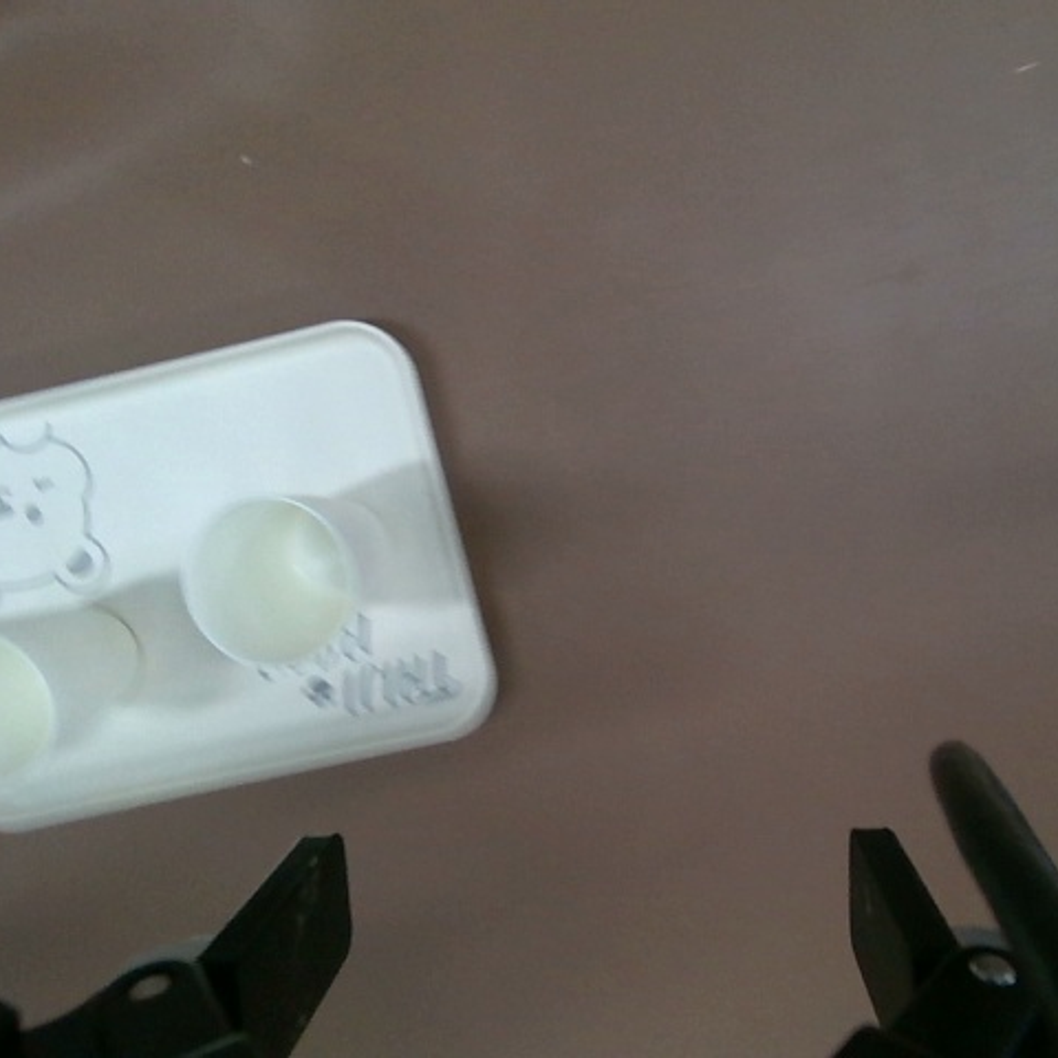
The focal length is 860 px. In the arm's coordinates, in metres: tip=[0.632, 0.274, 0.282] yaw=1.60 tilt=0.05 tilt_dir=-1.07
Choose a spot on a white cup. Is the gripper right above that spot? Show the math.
White cup: pixel (278, 571)
Where the gripper would land: (650, 571)
Gap right in the image ≈ -0.194 m
Gap up in the image ≈ 0.004 m
Image right, in the arm's axes = (cos(yaw), sin(yaw)) = (cos(1.60), sin(1.60)) = (-0.029, 1.000)
Image up, in the arm's axes = (-sin(yaw), cos(yaw)) = (-1.000, -0.029)
Move = gap right × image right + gap up × image up = -0.194 × (-0.029, 1.000) + 0.004 × (-1.000, -0.029) = (0.002, -0.194) m
Target = tip + move = (0.632, 0.274) + (0.002, -0.194) = (0.634, 0.080) m
Distance to move = √(0.002² + (-0.194)²) = 0.194 m
Lined up (within 0.02 m)? 0.194 ≥ 0.02, so no
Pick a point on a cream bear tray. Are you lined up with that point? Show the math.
Cream bear tray: pixel (82, 490)
Where the gripper would land: (650, 571)
Gap right in the image ≈ -0.297 m
Gap up in the image ≈ 0.048 m
Image right, in the arm's axes = (cos(yaw), sin(yaw)) = (cos(1.60), sin(1.60)) = (-0.029, 1.000)
Image up, in the arm's axes = (-sin(yaw), cos(yaw)) = (-1.000, -0.029)
Move = gap right × image right + gap up × image up = -0.297 × (-0.029, 1.000) + 0.048 × (-1.000, -0.029) = (-0.039, -0.298) m
Target = tip + move = (0.632, 0.274) + (-0.039, -0.298) = (0.593, -0.024) m
Distance to move = √((-0.039)² + (-0.298)²) = 0.301 m
Lined up (within 0.02 m)? 0.301 ≥ 0.02, so no
